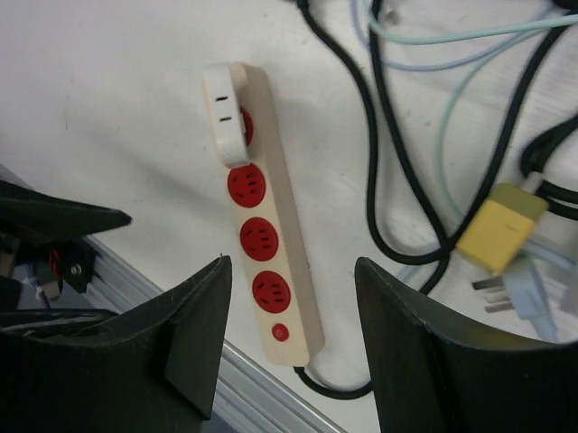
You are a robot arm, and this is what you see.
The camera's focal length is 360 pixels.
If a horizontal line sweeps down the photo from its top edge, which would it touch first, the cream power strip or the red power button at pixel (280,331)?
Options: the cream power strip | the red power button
the cream power strip
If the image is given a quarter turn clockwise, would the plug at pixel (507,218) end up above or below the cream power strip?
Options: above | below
below
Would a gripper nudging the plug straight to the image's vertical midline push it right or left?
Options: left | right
left
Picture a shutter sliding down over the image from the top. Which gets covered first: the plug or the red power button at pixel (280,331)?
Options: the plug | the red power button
the plug
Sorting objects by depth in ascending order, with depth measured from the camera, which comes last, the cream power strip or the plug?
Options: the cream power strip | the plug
the cream power strip
